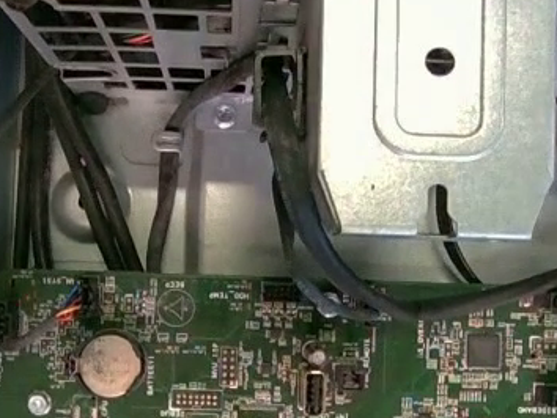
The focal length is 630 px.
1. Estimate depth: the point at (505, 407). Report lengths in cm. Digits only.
20.8
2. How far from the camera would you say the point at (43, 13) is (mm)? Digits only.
152
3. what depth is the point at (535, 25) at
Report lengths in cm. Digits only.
13.5
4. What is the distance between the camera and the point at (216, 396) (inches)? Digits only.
7.9
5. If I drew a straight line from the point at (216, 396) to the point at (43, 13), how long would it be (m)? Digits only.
0.125
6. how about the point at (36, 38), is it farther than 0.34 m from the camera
No.
